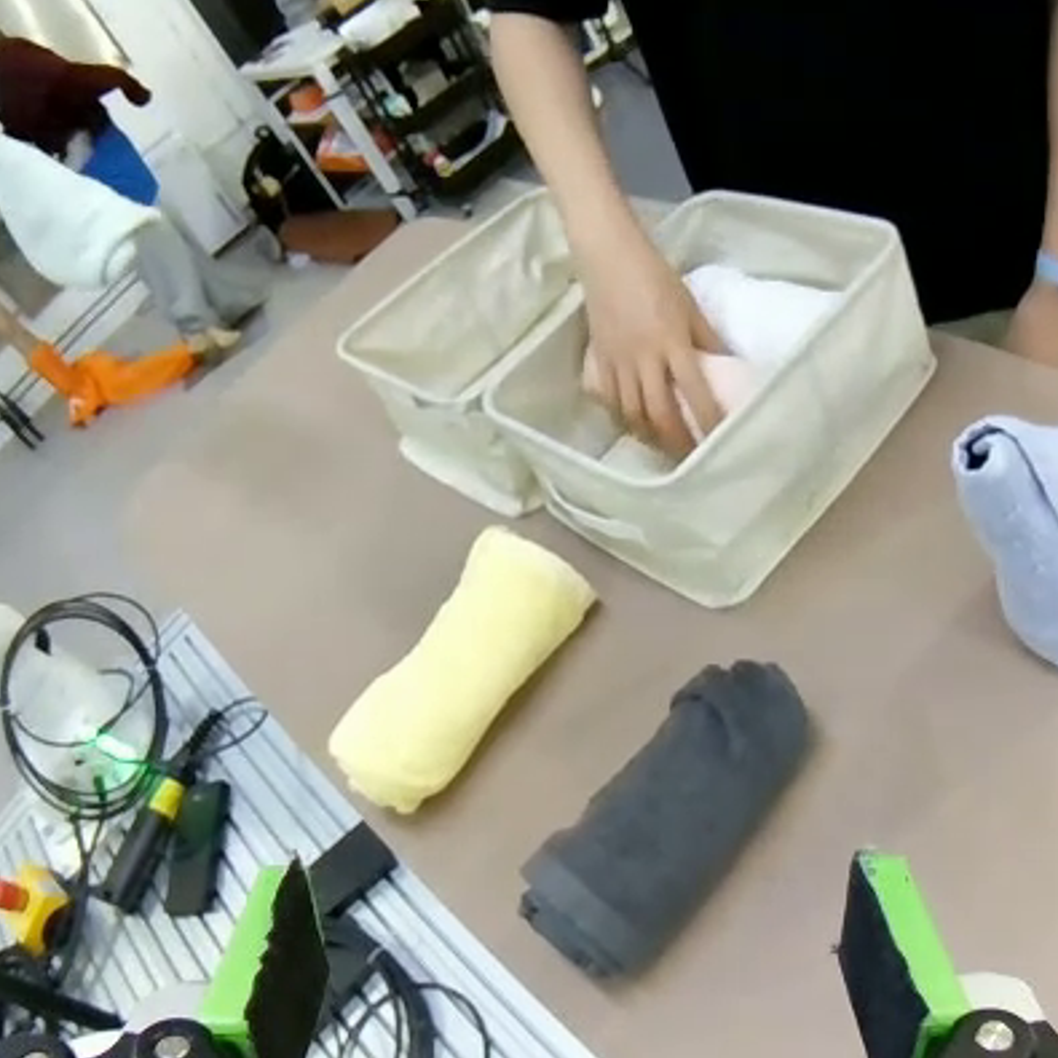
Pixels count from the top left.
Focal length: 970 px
the yellow roll @ column 462, row 665 maximum length (centimeters): 22
the yellow roll @ column 462, row 665 - width (centimeters): 8
Euclidean distance the yellow roll @ column 462, row 665 to the dark grey roll @ column 668, row 815 (centimeters): 20
